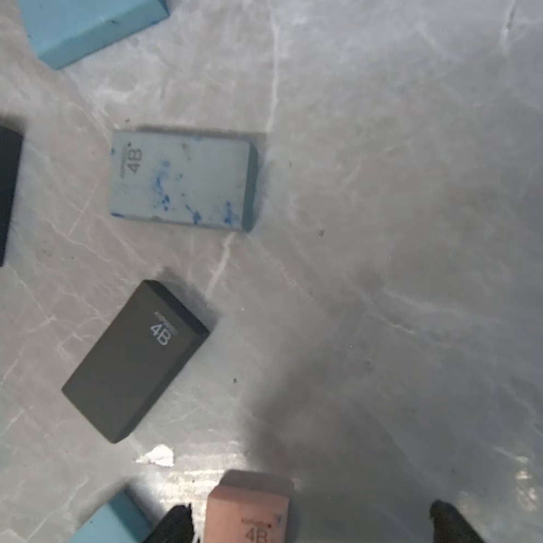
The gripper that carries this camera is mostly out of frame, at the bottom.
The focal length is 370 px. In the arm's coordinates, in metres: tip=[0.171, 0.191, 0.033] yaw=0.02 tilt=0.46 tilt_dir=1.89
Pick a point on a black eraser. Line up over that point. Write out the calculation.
Black eraser: pixel (154, 334)
Going straight down, the gripper lands at: (326, 480)
Offset right in the picture ≈ -0.053 m
Offset up in the picture ≈ 0.043 m
Picture right, in the arm's axes = (cos(yaw), sin(yaw)) = (cos(0.02), sin(0.02)) = (1.000, 0.020)
Picture up, in the arm's axes = (-sin(yaw), cos(yaw)) = (-0.020, 1.000)
Move = offset right · picture right + offset up · picture up = -0.053 · (1.000, 0.020) + 0.043 · (-0.020, 1.000) = (-0.054, 0.042) m
Target = tip + move = (0.171, 0.191) + (-0.054, 0.042) = (0.117, 0.233) m
Length of the move = √((-0.054)² + 0.042²) = 0.068 m
Already lined up (within 0.02 m)? 0.068 ≥ 0.02, so no
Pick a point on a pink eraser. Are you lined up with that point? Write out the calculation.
Pink eraser: pixel (245, 527)
Going straight down, the gripper lands at: (326, 480)
Offset right in the picture ≈ -0.024 m
Offset up in the picture ≈ -0.012 m
Picture right, in the arm's axes = (cos(yaw), sin(yaw)) = (cos(0.02), sin(0.02)) = (1.000, 0.020)
Picture up, in the arm's axes = (-sin(yaw), cos(yaw)) = (-0.020, 1.000)
Move = offset right · picture right + offset up · picture up = -0.024 · (1.000, 0.020) + (-0.012) · (-0.020, 1.000) = (-0.024, -0.012) m
Target = tip + move = (0.171, 0.191) + (-0.024, -0.012) = (0.147, 0.179) m
Length of the move = √((-0.024)² + (-0.012)²) = 0.027 m
Lined up (within 0.02 m)? 0.027 ≥ 0.02, so no
